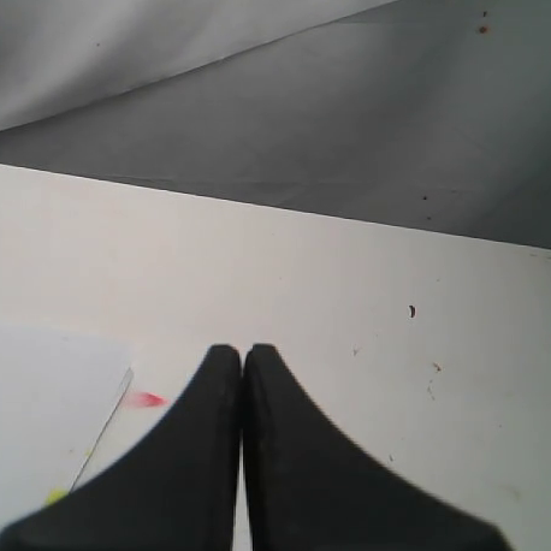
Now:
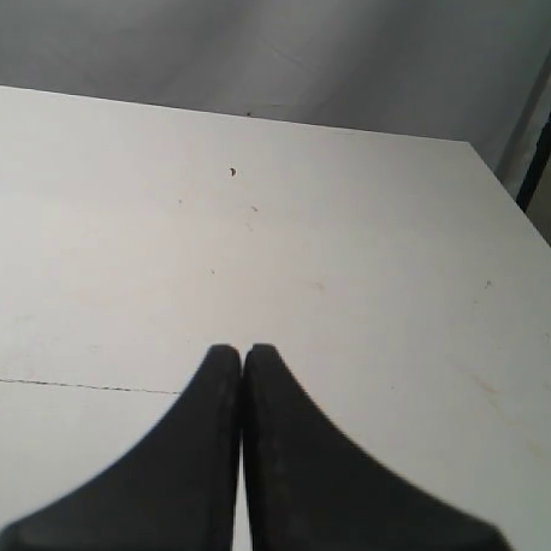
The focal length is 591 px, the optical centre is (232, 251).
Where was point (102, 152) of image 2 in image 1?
[277, 281]
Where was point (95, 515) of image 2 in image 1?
on the gripper
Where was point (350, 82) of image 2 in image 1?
[546, 167]
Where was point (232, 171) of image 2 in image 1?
[412, 310]
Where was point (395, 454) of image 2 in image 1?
out of view
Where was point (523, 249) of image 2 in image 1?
out of view
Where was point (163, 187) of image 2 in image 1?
[337, 330]
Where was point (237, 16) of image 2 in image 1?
[420, 101]
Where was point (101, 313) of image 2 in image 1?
hidden
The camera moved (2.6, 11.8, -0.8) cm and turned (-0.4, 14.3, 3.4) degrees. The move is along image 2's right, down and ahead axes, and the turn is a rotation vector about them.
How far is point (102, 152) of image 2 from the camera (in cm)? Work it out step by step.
Same point in image 1: (277, 281)
Lens distortion: small
With the camera's turn undone = (277, 281) rotated by (0.4, -14.3, -3.4) degrees = (130, 279)
Parallax in y = 279 - 152 = 127 px
Pixels from centre = 279 - 251 = 28 px
Depth = (focal length * move down - pixels from centre * move ahead) / parallax = (591 * 11.8 - 28 * (-0.8)) / 127 = (6973.8 - (-22.4)) / 127 = 6996.2 / 127 = 55.1 cm
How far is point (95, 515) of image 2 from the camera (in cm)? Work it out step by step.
Same point in image 1: it moves with the camera, so can't triangulate
Estimated depth ~ 5.9 cm
